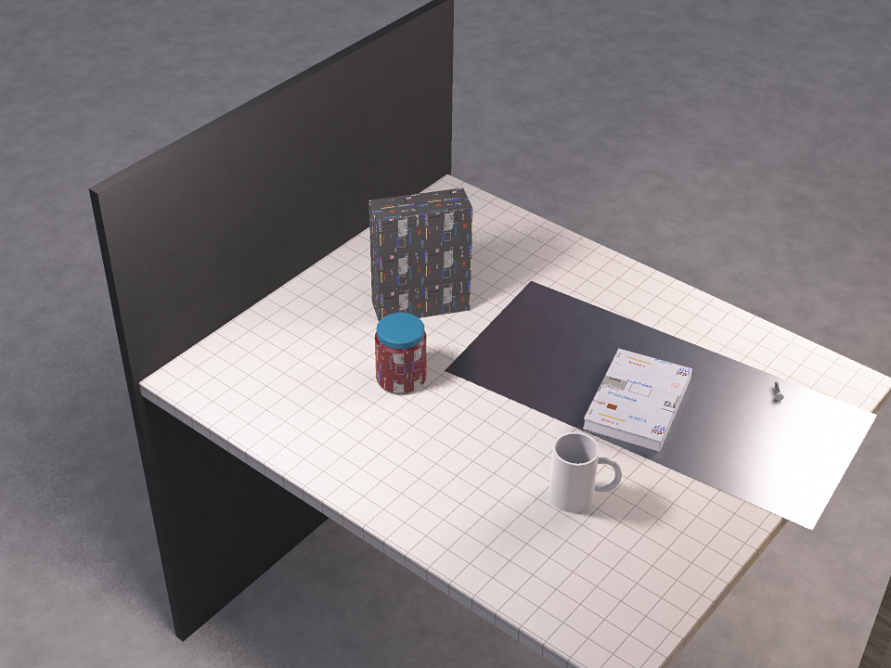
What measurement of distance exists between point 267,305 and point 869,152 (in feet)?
7.66

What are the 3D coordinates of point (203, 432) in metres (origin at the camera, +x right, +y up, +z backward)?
(-0.382, -0.156, -2.101)

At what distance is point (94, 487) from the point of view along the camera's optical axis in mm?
2899

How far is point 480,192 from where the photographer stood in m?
2.59

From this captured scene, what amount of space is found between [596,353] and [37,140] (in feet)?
7.74

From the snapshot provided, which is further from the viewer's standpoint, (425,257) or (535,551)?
(425,257)

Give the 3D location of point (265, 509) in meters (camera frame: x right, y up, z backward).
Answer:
(-0.355, -0.347, -2.627)

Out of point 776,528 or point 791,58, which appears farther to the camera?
point 791,58

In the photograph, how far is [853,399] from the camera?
214.8 cm

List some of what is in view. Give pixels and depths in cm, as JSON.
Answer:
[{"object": "mug", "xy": [577, 472], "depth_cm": 190.0}, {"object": "box", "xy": [421, 253], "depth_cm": 220.3}]

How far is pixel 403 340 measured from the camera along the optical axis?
2.08 m

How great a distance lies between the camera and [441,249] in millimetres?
2207

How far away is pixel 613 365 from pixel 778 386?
268 mm

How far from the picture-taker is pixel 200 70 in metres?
4.30

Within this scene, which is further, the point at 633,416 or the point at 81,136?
the point at 81,136

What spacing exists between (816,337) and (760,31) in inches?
63.85

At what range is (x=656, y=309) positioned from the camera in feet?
7.60

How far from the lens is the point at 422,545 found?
190.4 cm
